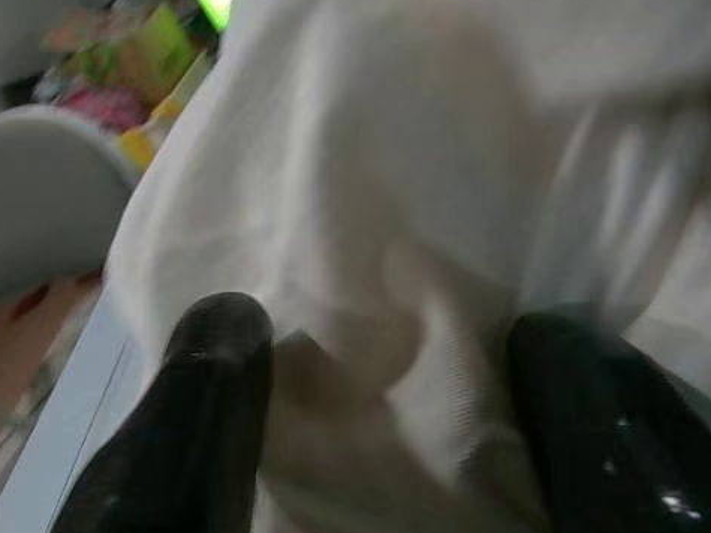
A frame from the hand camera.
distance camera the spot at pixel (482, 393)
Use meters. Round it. 0.09 m
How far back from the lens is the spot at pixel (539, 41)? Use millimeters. 89 mm
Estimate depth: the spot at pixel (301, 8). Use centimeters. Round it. 10 cm
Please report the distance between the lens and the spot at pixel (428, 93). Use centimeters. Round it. 10 cm
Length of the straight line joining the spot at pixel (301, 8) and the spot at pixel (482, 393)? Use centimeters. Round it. 7 cm
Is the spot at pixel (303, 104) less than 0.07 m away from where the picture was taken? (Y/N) N
